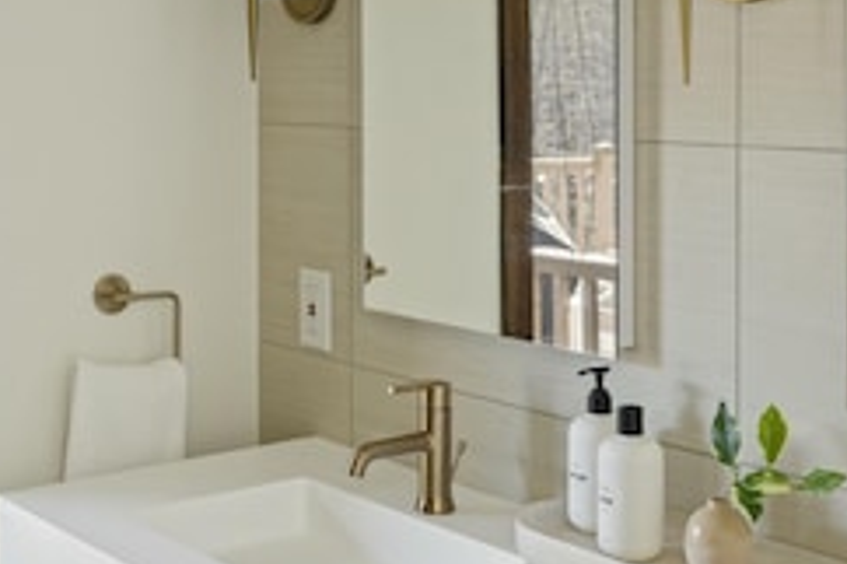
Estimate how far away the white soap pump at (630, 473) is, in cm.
152.6
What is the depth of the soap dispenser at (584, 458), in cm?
161.2
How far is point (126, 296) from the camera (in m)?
2.156
